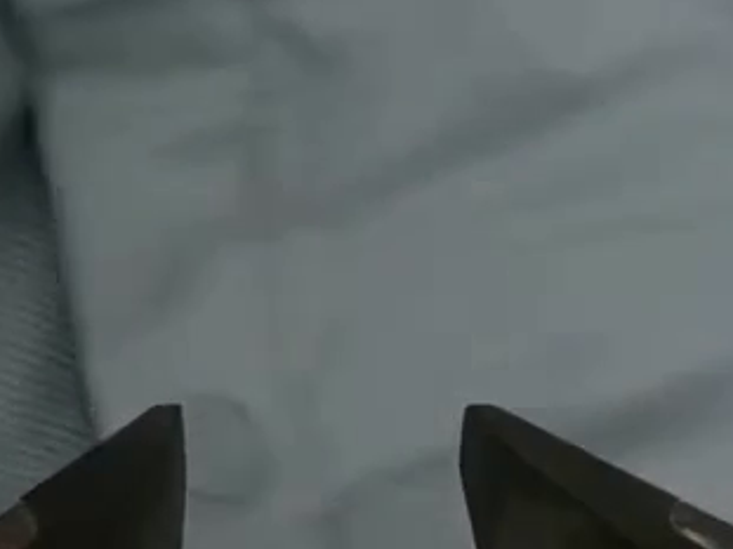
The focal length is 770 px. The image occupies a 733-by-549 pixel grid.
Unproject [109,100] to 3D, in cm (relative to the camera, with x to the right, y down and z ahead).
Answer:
(-5.3, -3.6, 15.2)

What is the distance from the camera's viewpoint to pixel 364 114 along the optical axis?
174mm

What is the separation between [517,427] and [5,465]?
0.310 feet

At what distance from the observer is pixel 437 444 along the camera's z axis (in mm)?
164

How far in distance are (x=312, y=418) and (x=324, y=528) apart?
0.073 ft

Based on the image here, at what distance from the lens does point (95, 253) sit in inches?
5.64

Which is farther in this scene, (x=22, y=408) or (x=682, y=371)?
(x=682, y=371)

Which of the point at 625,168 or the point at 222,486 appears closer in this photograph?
the point at 222,486

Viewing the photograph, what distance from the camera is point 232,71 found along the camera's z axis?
16.4 centimetres

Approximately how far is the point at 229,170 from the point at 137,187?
0.020 m

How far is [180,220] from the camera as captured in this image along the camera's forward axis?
5.98 inches

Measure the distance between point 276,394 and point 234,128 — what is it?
0.186 feet

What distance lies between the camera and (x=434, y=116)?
0.181 metres

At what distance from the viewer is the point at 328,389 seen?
0.158 metres

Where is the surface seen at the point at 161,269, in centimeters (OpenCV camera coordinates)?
(-4.1, -0.1, 14.8)

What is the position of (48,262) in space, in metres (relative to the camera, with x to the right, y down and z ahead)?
(-0.062, -0.002, 0.142)

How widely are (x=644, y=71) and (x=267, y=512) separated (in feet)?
0.478

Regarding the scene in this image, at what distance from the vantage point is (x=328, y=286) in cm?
16.4

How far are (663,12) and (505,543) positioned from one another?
16.8 centimetres

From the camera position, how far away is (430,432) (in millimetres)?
164
